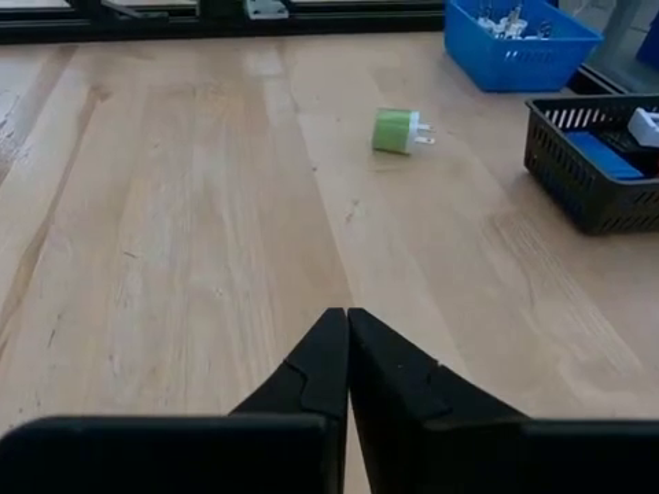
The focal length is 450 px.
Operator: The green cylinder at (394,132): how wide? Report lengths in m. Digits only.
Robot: 0.04
